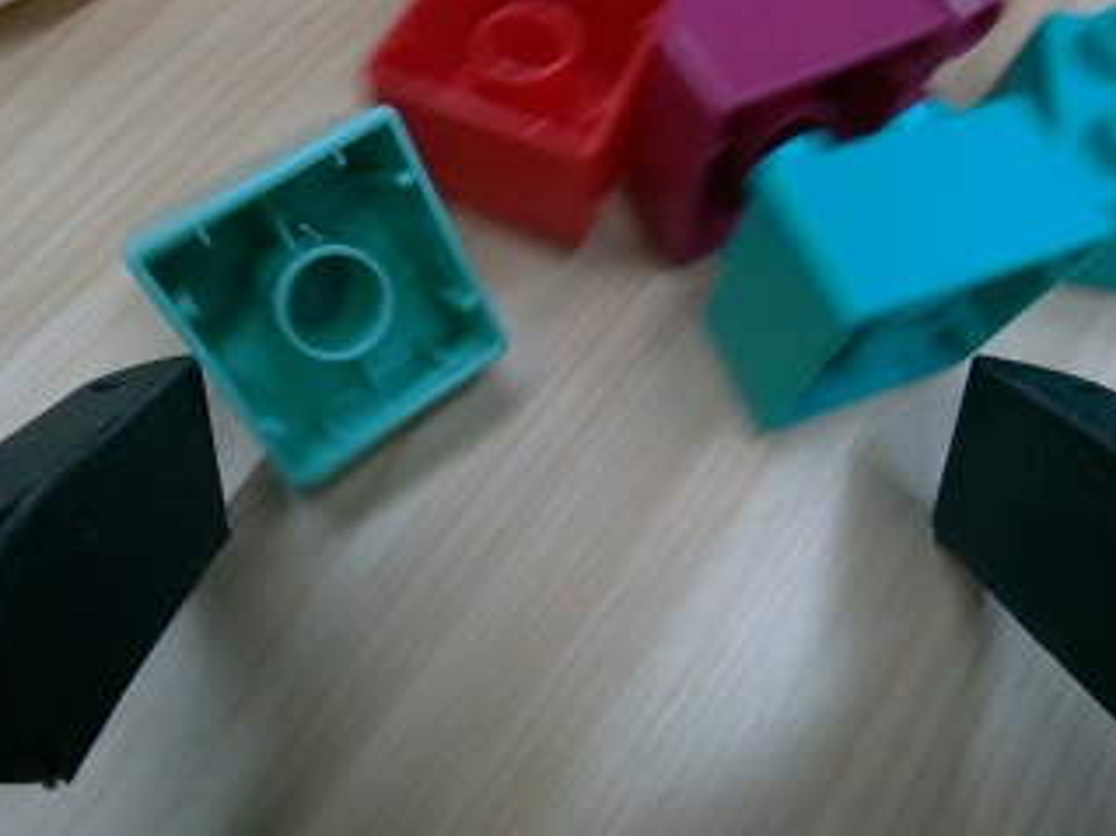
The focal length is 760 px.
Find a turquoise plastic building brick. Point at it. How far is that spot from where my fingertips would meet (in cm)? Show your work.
Where the fingertips would meet: pixel (564, 383), depth: about 10.8 cm
Turquoise plastic building brick: pixel (306, 278), depth: about 9.1 cm
Forward = object depth - fingertip depth = 9.1 - 10.8 = -1.7 cm
Right of the fingertips: about -3.2 cm
Down from the fingertips: about -1.2 cm
Straight-line distance = sqrt(forward^2 + right^2 + down^2) = sqrt((-1.7)^2 + (-3.2)^2 + (-1.2)^2) = 3.8 cm
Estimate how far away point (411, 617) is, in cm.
9.2
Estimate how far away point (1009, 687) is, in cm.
8.9
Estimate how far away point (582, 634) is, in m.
0.09
